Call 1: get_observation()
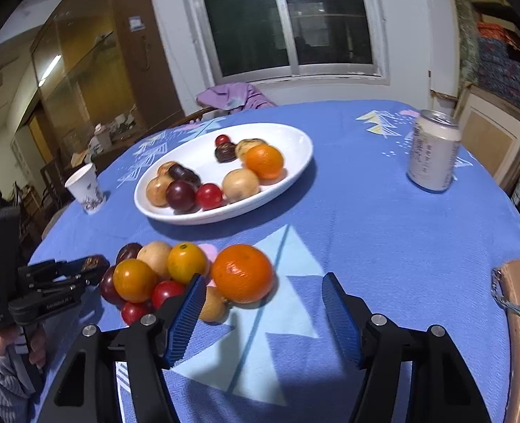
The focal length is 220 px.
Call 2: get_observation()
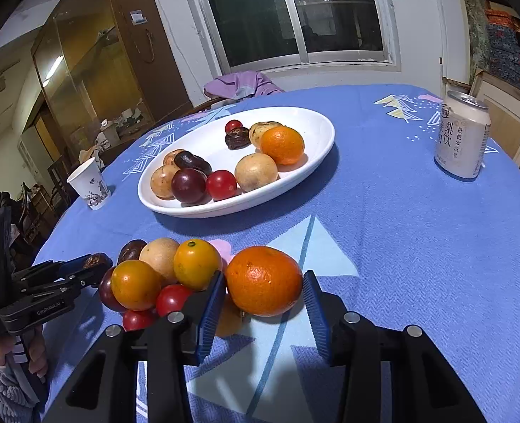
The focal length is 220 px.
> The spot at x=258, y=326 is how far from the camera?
Roughly 12.8 centimeters.
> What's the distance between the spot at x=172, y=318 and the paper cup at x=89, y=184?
I'd say 36.8 centimeters.
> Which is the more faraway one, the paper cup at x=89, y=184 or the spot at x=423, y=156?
The paper cup at x=89, y=184 is more distant.
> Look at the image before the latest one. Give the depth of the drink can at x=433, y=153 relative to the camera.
Roughly 17.9 centimeters from the viewpoint.
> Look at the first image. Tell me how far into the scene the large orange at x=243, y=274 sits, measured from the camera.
It's roughly 14.3 centimeters from the lens.
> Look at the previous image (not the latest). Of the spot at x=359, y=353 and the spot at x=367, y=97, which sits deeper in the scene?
the spot at x=367, y=97
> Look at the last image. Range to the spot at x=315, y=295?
Looks like 9.3 centimeters.
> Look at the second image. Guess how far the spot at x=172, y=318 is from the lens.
Depth: 7.2 centimeters.
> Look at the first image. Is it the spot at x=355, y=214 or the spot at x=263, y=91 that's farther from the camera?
The spot at x=263, y=91 lies farther out.
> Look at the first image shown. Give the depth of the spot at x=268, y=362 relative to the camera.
Roughly 12.1 centimeters from the viewpoint.
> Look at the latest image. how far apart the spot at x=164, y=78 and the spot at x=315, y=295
146.1 centimeters
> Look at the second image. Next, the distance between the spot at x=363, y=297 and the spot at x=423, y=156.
About 20.4 centimeters, straight-line.
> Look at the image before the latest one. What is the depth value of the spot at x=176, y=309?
Around 7.7 centimeters.
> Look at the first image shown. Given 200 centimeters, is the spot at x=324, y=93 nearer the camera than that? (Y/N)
Y
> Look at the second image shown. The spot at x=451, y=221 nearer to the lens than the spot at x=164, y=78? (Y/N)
Y
